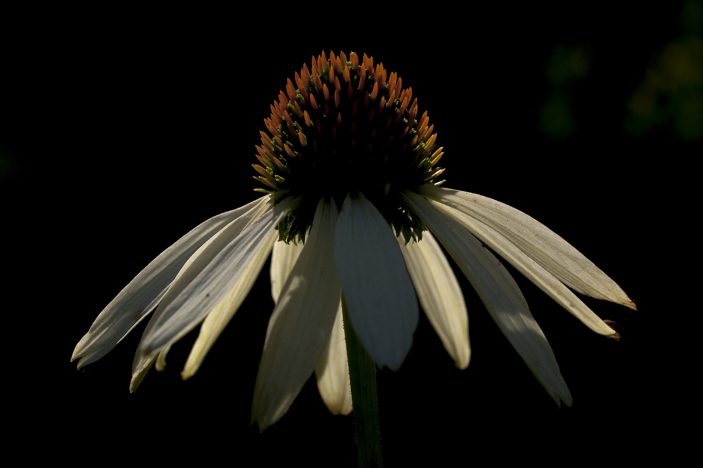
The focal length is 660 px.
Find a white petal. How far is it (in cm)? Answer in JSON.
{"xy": [300, 322], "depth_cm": 11.1}
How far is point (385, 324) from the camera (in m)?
0.092
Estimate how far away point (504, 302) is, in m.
0.113
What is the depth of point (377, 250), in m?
0.107
